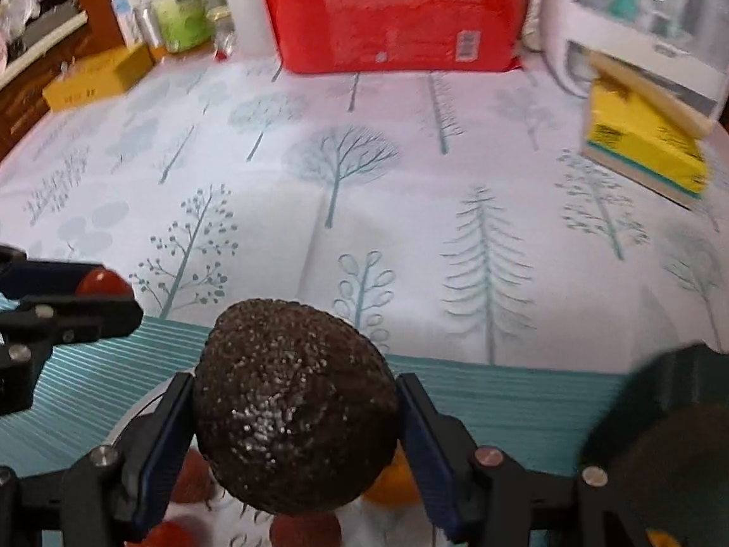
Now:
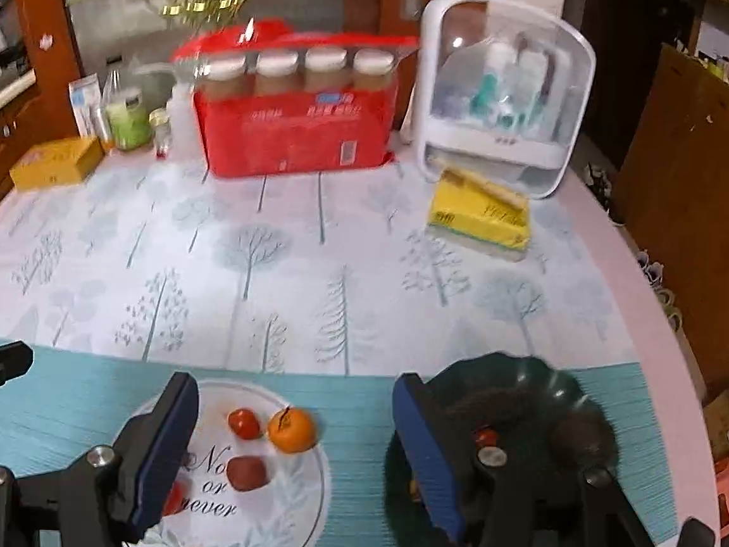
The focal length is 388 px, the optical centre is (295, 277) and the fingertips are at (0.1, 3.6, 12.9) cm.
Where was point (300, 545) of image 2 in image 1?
out of view
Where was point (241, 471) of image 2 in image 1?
[294, 530]
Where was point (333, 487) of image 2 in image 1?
out of view
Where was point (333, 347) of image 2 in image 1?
[468, 314]
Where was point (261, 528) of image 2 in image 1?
out of view
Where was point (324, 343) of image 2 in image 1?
[455, 306]
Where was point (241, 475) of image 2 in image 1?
[293, 537]
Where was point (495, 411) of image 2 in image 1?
[701, 444]
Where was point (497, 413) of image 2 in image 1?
[694, 444]
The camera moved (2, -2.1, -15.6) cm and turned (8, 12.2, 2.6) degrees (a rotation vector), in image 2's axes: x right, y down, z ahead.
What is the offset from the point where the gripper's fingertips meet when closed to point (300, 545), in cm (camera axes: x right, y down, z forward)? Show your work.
Match in image 1: out of view, so can't triangulate
Depth: about 25.3 cm
Right of the camera: about 0.4 cm
Down from the camera: about 21.1 cm
Offset = (right, down, depth) - fingertips = (0.4, 21.1, 25.3) - (0.1, 3.6, 12.9) = (0.3, 17.5, 12.4) cm
Is that point where the fingertips would close? no
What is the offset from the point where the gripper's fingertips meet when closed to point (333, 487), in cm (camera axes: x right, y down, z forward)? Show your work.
Match in image 1: out of view, so can't triangulate
Depth: about 28.6 cm
Right of the camera: about 3.1 cm
Down from the camera: about 17.3 cm
Offset = (right, down, depth) - fingertips = (3.1, 17.3, 28.6) - (0.1, 3.6, 12.9) = (3.0, 13.7, 15.7) cm
Is that point where the fingertips would close? no
